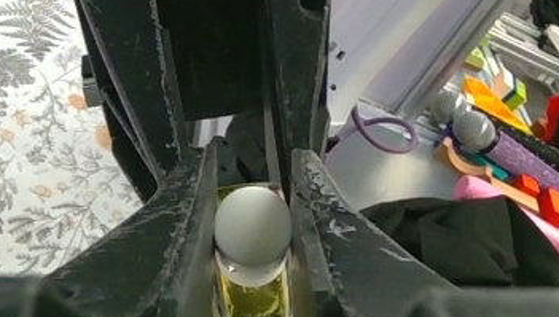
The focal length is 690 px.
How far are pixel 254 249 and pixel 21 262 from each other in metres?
0.452

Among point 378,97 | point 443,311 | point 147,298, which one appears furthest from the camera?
point 378,97

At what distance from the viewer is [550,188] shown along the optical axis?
973 millimetres

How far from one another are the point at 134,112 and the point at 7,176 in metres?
0.460

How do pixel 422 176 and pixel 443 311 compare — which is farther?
pixel 422 176

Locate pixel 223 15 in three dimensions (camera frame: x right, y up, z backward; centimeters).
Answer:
(-1.6, 4.2, -19.8)

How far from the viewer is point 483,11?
2.853ft

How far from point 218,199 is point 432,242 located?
56.0 cm

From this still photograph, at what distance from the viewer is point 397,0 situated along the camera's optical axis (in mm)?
528

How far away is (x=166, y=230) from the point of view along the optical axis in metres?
0.097

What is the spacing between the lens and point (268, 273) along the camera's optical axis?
0.142m

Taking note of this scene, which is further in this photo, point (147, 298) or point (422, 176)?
point (422, 176)

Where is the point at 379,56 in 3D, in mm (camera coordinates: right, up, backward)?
(80, 82, -545)

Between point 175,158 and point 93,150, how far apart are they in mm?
504

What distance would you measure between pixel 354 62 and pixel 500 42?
0.894 metres

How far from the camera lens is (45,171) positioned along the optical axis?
0.608 meters

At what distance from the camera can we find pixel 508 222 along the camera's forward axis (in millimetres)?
773

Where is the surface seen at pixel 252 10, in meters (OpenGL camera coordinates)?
(-0.008, 0.044, -0.200)

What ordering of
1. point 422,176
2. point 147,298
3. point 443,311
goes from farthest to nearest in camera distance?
point 422,176
point 147,298
point 443,311

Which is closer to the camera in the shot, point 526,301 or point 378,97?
point 526,301

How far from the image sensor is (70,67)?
2.352 feet

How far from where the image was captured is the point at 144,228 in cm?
9.8
